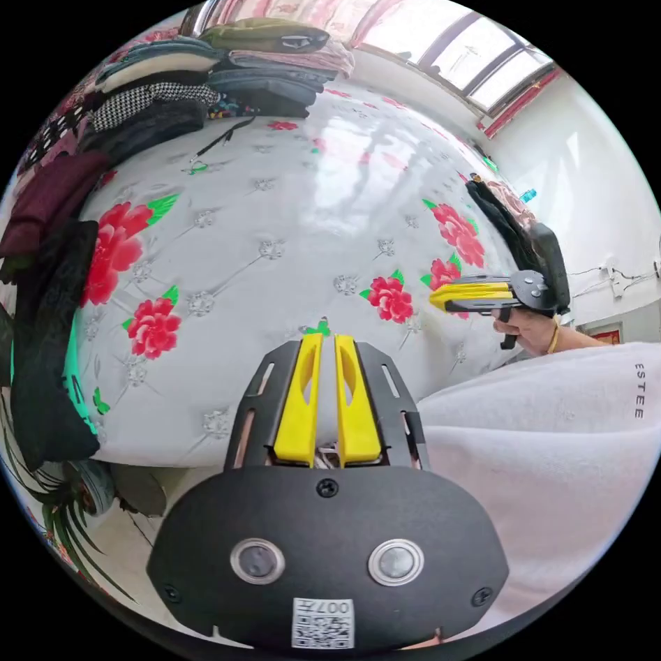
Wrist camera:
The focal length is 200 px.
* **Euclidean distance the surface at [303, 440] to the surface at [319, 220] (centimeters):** 29.8
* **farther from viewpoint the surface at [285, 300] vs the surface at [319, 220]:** surface at [319, 220]
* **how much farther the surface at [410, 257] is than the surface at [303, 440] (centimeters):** 25.3
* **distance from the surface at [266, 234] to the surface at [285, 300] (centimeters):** 10.3
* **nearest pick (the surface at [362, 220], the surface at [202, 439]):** surface at [202, 439]
